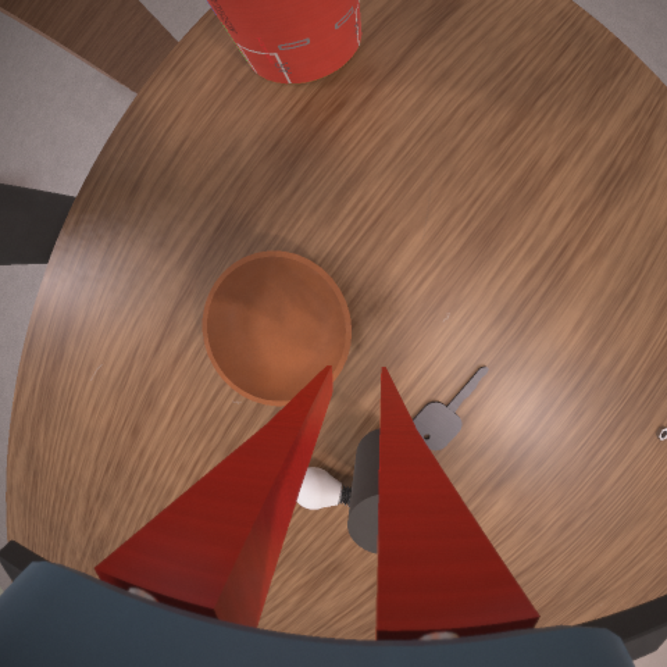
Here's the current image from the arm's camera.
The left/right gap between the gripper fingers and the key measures 4.9 cm to the right.
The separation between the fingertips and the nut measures 23.9 cm.
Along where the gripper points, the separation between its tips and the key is 4.6 cm.
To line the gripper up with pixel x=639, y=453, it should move 21.0 cm to the right and 8.4 cm down.
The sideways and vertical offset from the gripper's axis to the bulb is 2.3 cm to the left and 7.8 cm down.
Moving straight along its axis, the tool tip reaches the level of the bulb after 2.4 cm.
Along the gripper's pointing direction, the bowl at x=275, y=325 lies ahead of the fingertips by 4.7 cm.
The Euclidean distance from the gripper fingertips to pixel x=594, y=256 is 16.4 cm.
